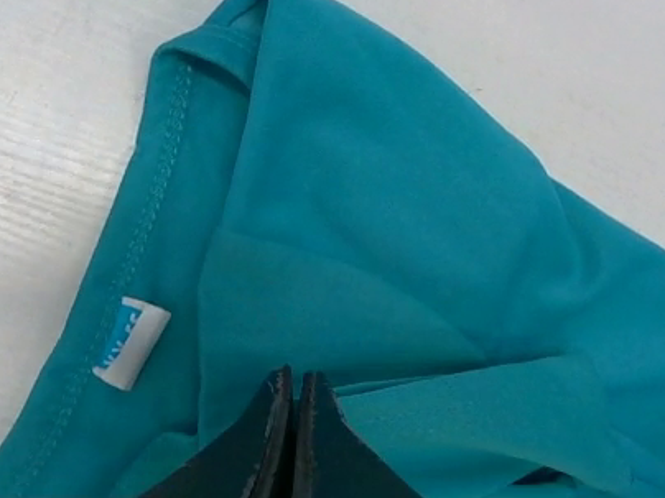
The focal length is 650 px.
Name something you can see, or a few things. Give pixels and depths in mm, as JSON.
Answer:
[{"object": "collar label", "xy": [129, 342], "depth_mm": 182}, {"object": "teal shirt", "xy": [379, 219], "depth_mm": 199}]

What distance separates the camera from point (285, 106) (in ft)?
0.615

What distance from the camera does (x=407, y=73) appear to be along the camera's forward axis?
0.202m

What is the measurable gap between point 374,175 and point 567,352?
0.101 metres

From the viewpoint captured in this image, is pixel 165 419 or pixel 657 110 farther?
pixel 657 110

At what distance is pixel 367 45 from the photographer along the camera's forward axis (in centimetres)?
19.6

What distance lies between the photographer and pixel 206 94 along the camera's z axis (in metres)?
0.194

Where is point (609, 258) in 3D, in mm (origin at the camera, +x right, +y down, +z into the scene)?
(102, 4, 238)

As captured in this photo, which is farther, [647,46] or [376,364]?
[647,46]

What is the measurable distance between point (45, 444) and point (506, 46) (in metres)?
0.200

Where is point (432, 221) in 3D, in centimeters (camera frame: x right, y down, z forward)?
(3.1, -0.8, 20.5)

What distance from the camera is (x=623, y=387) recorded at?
24.5 cm

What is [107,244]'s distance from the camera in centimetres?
18.5

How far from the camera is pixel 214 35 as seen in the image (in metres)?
0.188

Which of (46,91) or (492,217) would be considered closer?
(46,91)

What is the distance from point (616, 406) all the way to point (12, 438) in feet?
0.694

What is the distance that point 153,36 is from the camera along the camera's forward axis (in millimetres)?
194

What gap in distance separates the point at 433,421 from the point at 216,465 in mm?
114
